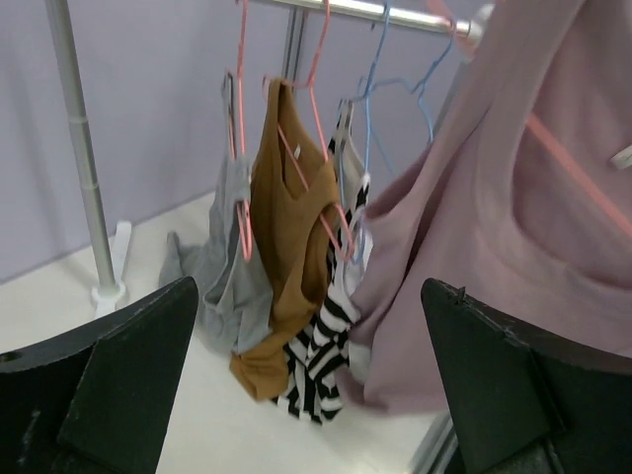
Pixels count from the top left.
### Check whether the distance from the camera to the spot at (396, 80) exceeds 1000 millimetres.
no

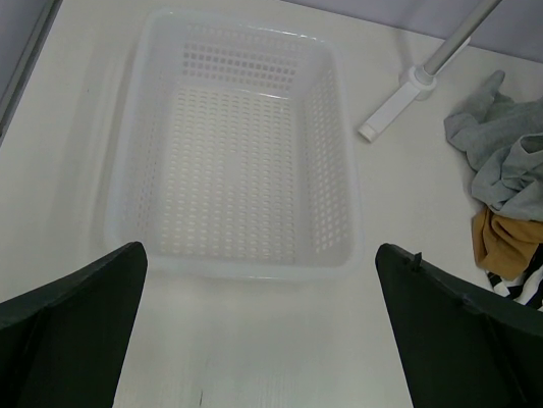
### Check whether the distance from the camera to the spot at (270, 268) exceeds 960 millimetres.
no

